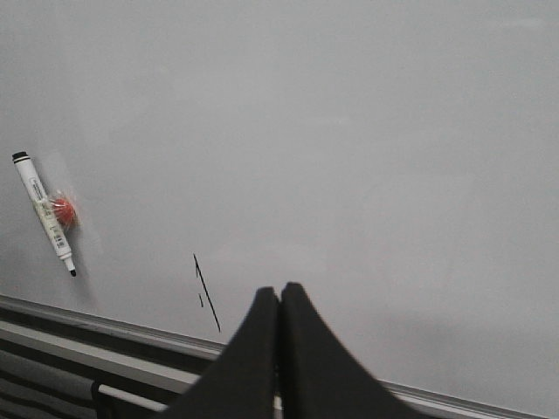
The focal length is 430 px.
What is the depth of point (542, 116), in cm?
24.2
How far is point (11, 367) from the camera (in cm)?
63.2
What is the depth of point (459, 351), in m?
0.31
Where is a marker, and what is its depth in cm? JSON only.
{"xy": [22, 161], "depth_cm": 42.8}
